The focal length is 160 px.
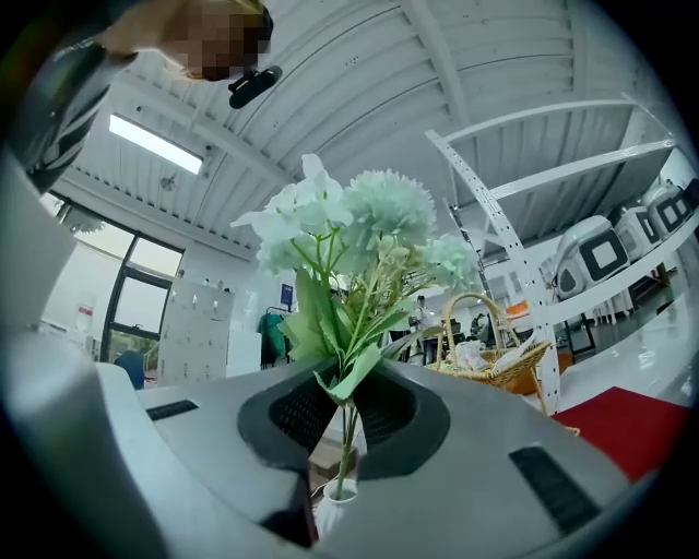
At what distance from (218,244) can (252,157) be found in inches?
71.77

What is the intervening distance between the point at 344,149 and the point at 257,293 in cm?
274.8

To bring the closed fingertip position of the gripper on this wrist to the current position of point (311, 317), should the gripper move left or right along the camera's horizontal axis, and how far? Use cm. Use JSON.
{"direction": "left", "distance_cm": 2.0}

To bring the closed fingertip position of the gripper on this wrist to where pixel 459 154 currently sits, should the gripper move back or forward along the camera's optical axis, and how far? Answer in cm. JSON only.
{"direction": "forward", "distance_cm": 53.8}

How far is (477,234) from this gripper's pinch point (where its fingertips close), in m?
0.891

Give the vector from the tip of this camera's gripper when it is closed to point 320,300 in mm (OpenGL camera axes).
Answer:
(-13, 37, -2)

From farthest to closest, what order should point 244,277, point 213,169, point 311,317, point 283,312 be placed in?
point 283,312
point 244,277
point 213,169
point 311,317

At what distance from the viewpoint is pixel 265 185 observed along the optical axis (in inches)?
69.44

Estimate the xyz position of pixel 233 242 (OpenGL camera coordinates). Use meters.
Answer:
(-2.157, 0.615, -2.632)

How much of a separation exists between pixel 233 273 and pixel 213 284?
0.587 metres

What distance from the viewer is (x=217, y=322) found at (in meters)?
1.866

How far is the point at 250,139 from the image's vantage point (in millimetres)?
1229

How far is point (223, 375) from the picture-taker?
1.692m

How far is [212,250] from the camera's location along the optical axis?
233.6cm

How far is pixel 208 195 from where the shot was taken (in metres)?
1.697

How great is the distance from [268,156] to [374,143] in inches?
45.12

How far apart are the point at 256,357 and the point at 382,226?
9.034 feet

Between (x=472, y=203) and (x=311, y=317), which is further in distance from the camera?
(x=472, y=203)

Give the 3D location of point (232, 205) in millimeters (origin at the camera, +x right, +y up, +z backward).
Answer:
(-1679, 1001, -1941)

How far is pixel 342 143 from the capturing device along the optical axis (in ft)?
4.695

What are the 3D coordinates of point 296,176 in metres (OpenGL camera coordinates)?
(-0.644, 1.191, -1.738)

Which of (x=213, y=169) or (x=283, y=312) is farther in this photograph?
(x=283, y=312)

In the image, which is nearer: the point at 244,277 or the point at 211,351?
the point at 211,351

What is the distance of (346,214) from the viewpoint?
0.283ft

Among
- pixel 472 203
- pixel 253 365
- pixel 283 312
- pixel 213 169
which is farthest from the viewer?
pixel 283 312

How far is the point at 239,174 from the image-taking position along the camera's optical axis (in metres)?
1.545

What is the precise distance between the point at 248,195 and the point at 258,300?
6.063ft
